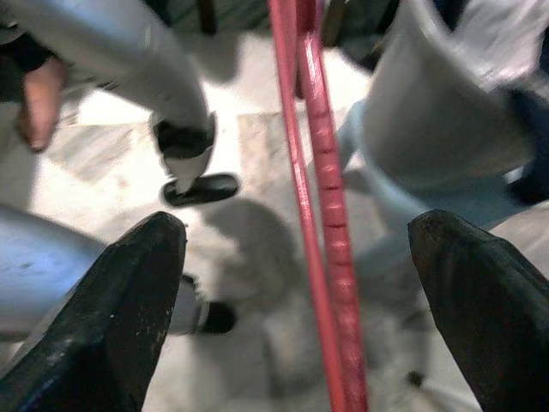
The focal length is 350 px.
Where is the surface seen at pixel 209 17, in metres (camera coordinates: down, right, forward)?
(-0.493, -0.175, 0.915)

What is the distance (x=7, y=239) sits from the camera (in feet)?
0.74

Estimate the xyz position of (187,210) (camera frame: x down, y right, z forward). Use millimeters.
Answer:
(18, -207, 816)

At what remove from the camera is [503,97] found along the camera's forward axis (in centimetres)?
29.8

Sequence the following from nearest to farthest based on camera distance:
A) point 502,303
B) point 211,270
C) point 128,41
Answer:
point 502,303, point 128,41, point 211,270

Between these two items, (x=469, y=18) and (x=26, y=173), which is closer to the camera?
(x=469, y=18)

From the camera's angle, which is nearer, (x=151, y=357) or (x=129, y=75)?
(x=151, y=357)

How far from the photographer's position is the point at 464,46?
338 millimetres

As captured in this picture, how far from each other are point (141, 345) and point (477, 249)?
7.3 centimetres

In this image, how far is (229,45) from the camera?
3.117ft

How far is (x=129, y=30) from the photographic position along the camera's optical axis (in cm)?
31.2

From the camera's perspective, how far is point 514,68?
0.35 meters

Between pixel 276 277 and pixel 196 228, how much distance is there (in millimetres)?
216

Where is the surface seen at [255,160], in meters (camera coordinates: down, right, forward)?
(-0.106, -0.050, 0.857)

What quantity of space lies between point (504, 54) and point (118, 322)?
1.358 feet

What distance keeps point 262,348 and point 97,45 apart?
0.64m

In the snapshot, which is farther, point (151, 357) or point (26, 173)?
point (26, 173)

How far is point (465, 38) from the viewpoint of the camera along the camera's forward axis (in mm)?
336

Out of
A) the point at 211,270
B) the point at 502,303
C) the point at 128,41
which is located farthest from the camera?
the point at 211,270

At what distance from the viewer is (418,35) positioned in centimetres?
32.8

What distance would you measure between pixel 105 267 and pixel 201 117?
1.444ft

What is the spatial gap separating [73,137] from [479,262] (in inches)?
39.32

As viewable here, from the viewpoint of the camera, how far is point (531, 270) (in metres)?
0.07
